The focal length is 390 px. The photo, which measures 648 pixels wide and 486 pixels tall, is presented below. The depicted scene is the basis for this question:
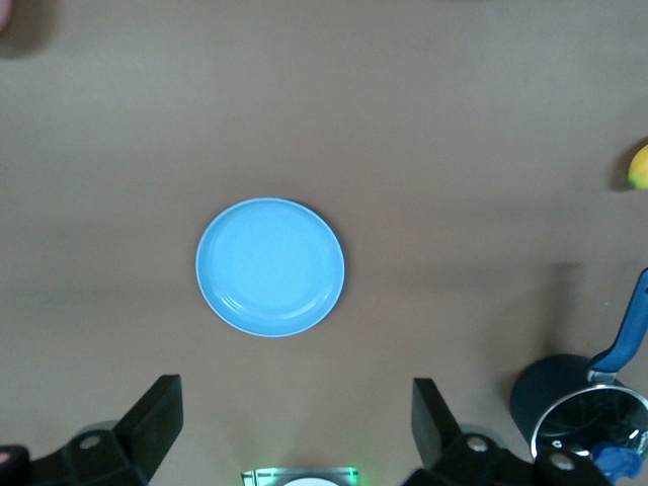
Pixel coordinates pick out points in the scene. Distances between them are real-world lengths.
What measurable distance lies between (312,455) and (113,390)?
331mm

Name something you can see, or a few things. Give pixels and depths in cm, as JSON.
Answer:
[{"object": "blue plate", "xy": [269, 265], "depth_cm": 53.8}]

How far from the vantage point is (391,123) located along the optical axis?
491 mm

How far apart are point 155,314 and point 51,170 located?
23.6cm

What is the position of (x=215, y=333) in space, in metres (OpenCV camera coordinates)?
(-0.164, 0.131, 0.575)

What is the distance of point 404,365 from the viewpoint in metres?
0.587

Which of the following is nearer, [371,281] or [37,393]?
[371,281]

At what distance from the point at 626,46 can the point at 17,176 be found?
30.77 inches

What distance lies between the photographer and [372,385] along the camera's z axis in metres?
0.598

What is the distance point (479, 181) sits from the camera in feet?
1.675

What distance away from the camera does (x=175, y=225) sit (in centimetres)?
53.0

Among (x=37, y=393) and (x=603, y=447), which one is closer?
(x=603, y=447)

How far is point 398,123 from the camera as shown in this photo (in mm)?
491

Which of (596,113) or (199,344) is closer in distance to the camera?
(596,113)

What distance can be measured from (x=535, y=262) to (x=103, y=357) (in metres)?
0.646

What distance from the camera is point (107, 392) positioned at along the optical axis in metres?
0.606

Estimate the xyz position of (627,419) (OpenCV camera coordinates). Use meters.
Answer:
(0.414, 0.241, 0.536)

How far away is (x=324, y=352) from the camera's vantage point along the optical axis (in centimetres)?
58.3
